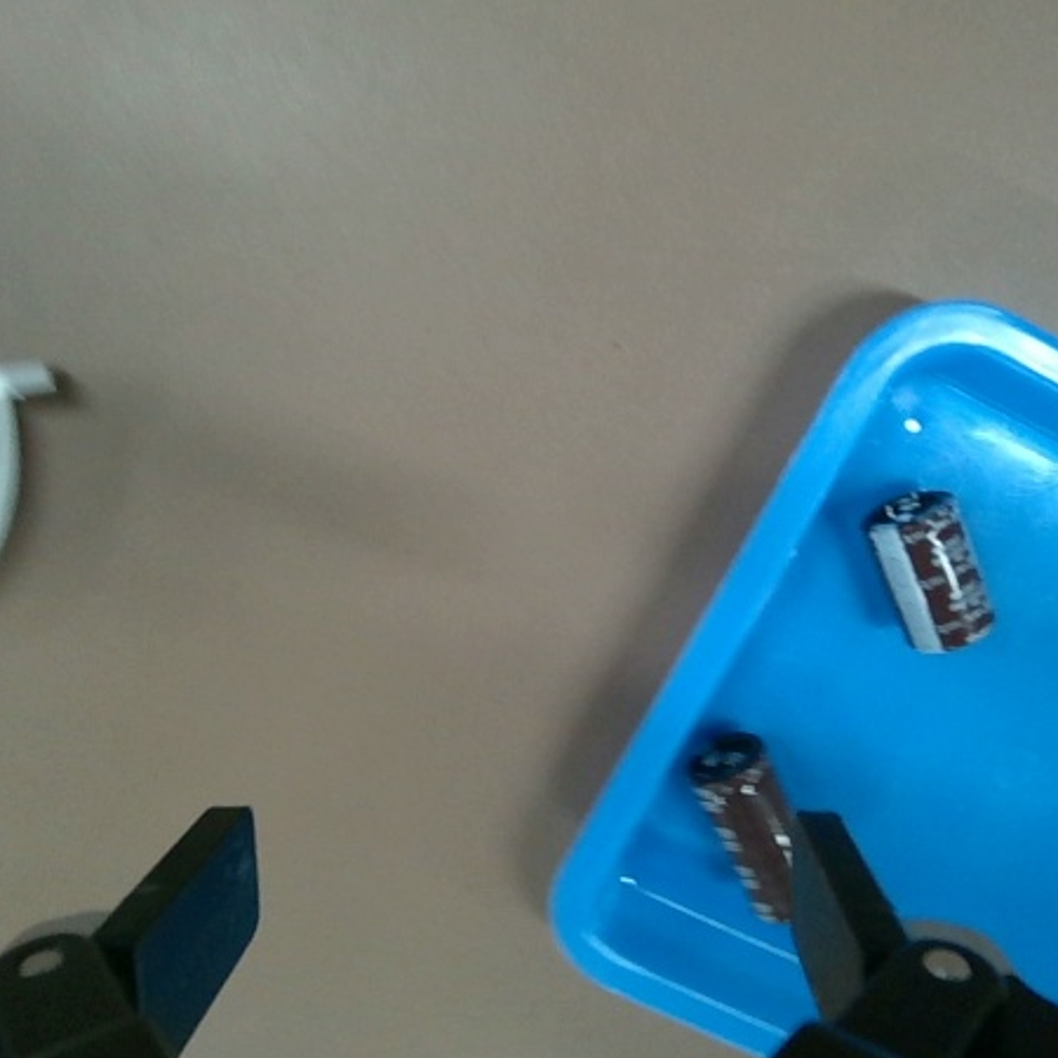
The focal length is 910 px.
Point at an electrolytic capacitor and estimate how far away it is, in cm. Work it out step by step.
Position in the image: (920, 539)
Edges: (902, 496), (962, 644)
Apparent size = √((962 − 902)² + (644 − 496)²) = 160 px
Physical size ≈ 5.1 cm
Depth = focal length × physical size ÷ apparent size = 910 × 5.1 ÷ 160 = 29.0 cm
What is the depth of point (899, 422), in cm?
30.3
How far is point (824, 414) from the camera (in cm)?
27.3
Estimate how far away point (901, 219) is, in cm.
29.0
